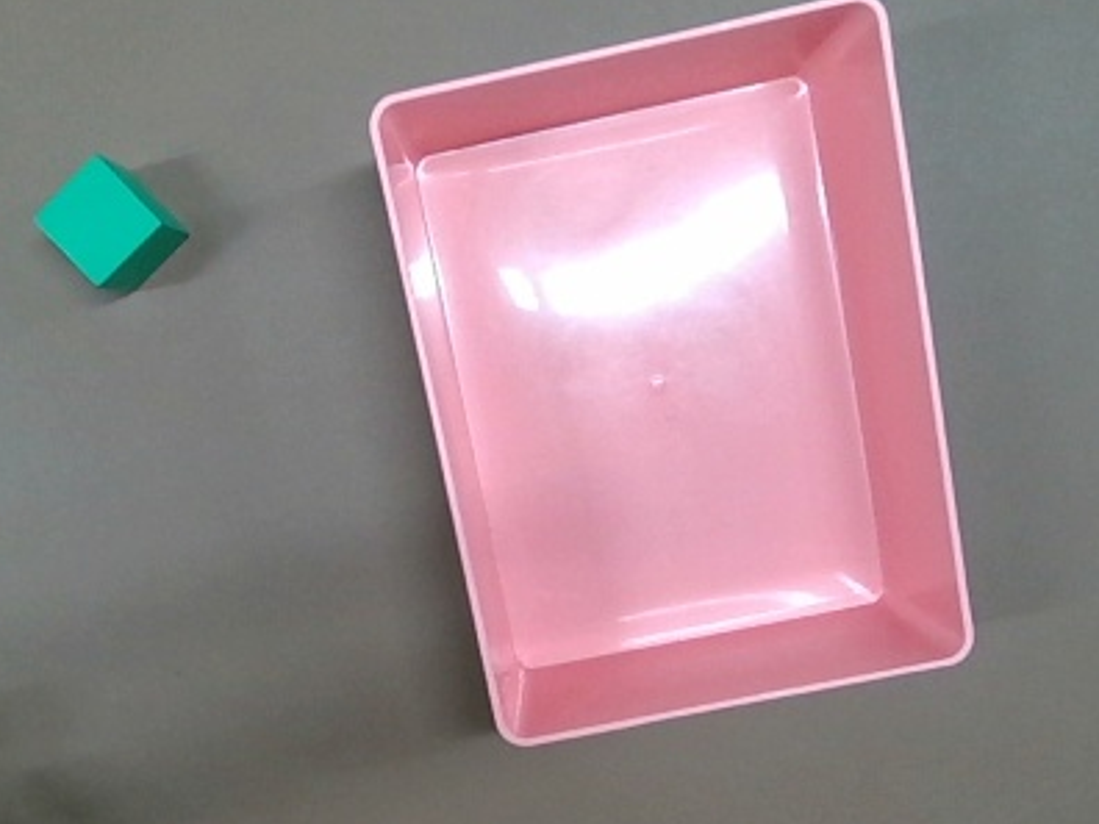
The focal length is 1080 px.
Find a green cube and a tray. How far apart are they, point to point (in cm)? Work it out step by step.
Green cube: pixel (104, 220), depth ≈ 55.7 cm
Tray: pixel (659, 248), depth ≈ 60.0 cm
Gap across the image ≈ 29.5 cm
Depth gap = 60.0 − 55.7 = 4.3 cm
Distance = √(gap across the image² + depth gap²) = √(29.5² + 4.3²) = 29.8 cm
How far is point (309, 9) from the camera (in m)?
0.586
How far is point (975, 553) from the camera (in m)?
0.625
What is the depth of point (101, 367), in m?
0.623
